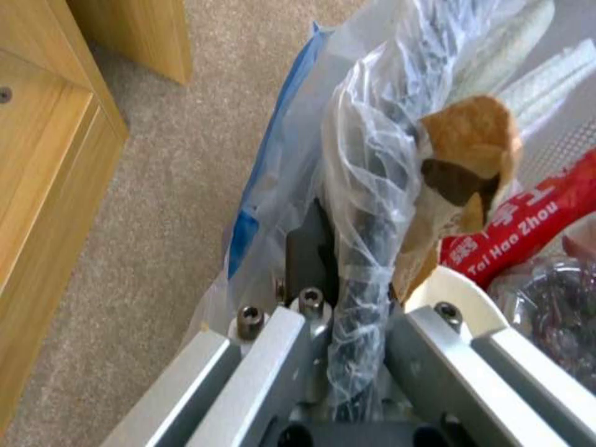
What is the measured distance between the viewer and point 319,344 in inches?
4.02

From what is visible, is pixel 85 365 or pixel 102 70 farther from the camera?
pixel 102 70

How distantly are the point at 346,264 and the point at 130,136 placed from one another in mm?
398

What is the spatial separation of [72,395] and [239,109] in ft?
1.102

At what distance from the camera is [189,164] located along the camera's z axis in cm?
41.4

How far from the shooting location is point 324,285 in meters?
0.112

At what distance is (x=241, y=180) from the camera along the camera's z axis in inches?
16.70

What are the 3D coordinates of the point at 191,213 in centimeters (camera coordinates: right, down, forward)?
(-13.9, -1.2, 40.0)

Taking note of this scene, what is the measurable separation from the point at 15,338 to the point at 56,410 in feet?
0.253

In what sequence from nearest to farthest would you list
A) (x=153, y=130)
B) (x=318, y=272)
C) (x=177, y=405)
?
(x=177, y=405), (x=318, y=272), (x=153, y=130)

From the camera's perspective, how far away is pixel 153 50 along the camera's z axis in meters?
0.399

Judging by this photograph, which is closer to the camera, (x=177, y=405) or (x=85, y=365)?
(x=177, y=405)

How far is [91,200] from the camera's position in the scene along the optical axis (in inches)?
14.15

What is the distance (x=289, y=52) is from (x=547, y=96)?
0.420 m

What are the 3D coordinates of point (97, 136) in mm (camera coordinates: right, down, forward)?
(-224, -75, 338)

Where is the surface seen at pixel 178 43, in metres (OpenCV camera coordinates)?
(-0.150, -0.173, 0.381)

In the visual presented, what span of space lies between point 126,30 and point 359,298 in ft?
1.397

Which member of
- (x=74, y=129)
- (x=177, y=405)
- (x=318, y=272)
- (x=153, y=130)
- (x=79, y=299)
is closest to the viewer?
(x=177, y=405)

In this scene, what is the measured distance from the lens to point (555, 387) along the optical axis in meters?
0.071

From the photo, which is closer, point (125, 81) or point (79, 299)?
point (79, 299)

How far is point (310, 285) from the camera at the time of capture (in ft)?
0.370

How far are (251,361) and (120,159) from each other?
39.6 cm

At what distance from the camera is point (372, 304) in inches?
3.96
